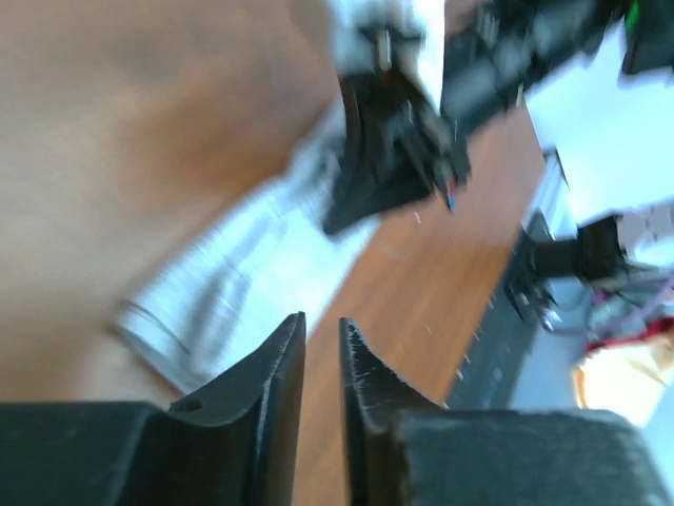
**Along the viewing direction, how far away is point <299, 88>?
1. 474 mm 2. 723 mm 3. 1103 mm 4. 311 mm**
4. 311 mm

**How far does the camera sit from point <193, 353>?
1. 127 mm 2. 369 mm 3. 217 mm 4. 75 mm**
3. 217 mm

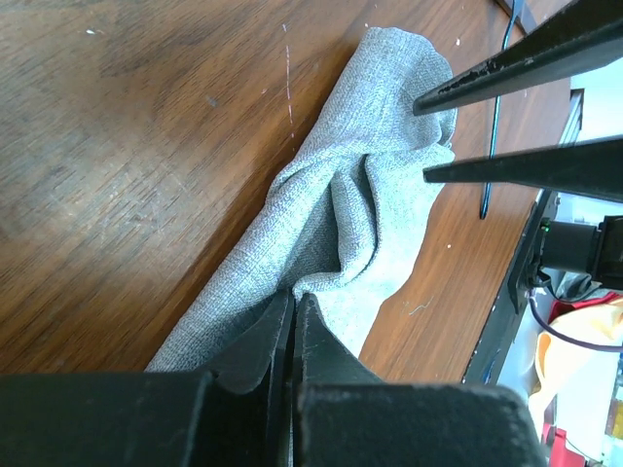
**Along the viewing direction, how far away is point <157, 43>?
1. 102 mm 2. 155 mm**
1. 102 mm

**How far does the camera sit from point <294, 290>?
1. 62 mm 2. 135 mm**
2. 135 mm

